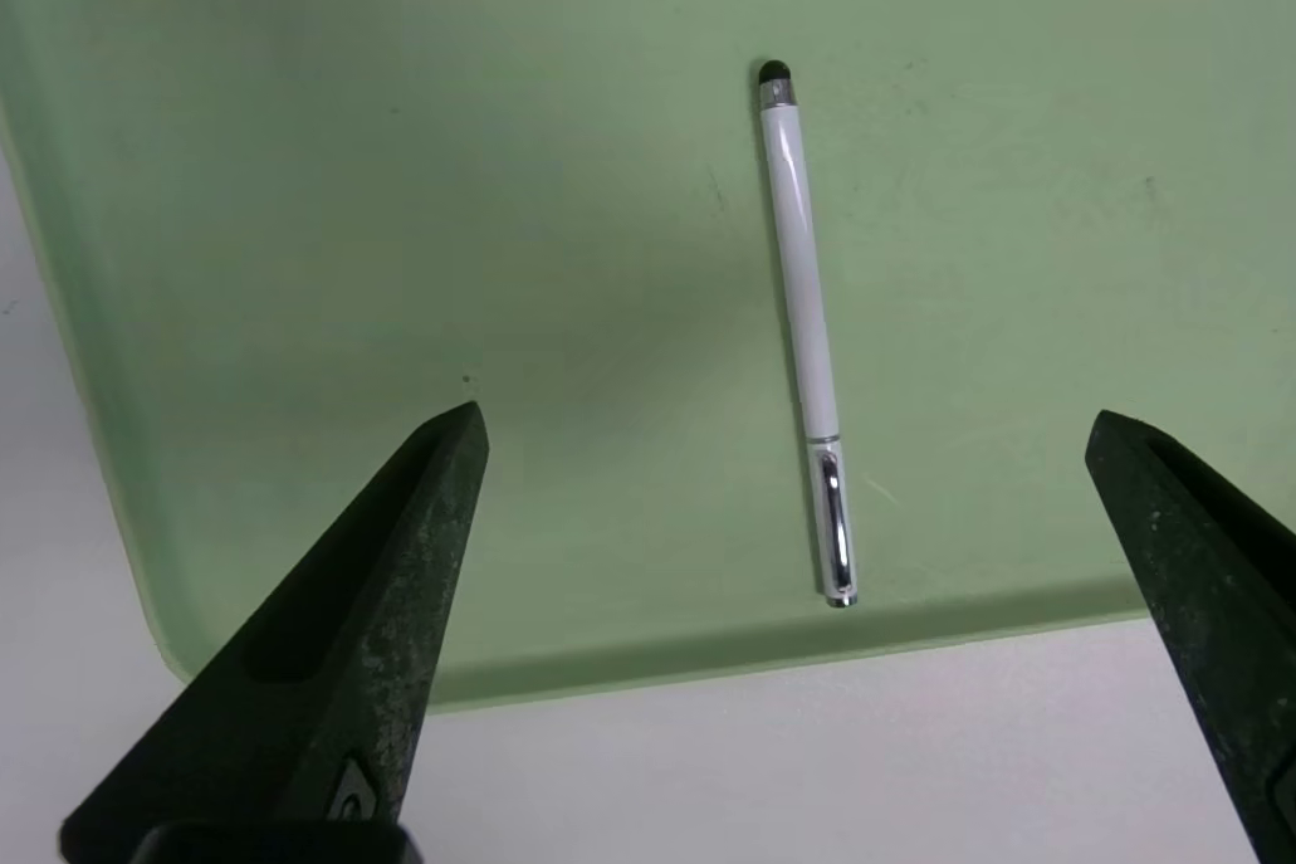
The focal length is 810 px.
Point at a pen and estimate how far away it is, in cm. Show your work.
Pixel: (810, 340)
Edges: (772, 60), (842, 607)
Apparent span = sqrt((842 - 772)^2 + (607 - 60)^2) = 551 px
Physical span ≈ 13.9 cm
Distance = focal length * physical span / apparent span = 810 * 13.9 / 551 = 20.4 cm
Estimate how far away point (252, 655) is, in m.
0.076
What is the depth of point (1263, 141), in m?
0.207
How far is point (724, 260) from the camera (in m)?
0.205
